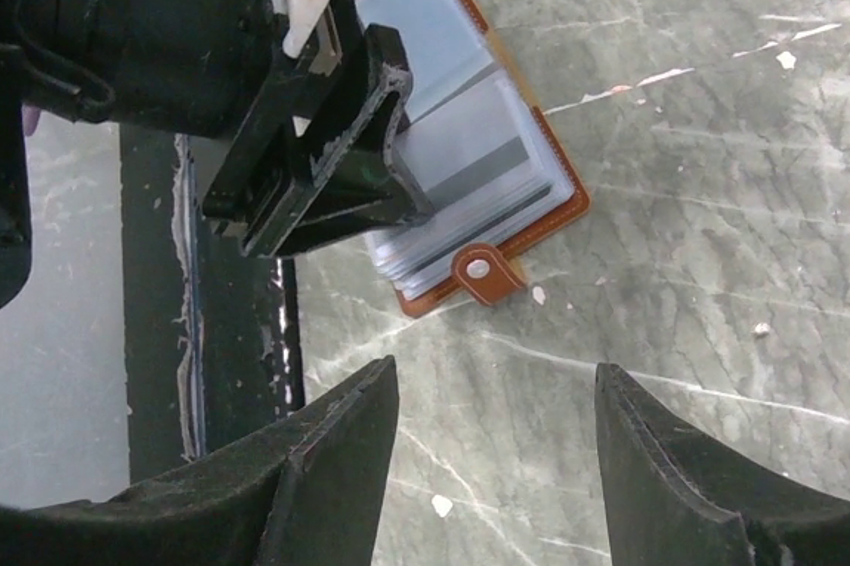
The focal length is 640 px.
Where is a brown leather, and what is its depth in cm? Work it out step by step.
Pixel: (490, 288)
Edges: (468, 292), (505, 255)
Size in pixels = sqrt((505 - 468)^2 + (292 - 255)^2) = 52 px
Real size ≈ 2.3 cm
Distance from the camera = focal length * real size / size in pixels = 640 * 2.3 / 52 = 28.3 cm
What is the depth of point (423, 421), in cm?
30.4
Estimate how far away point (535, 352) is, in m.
0.287
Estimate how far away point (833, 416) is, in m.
0.241
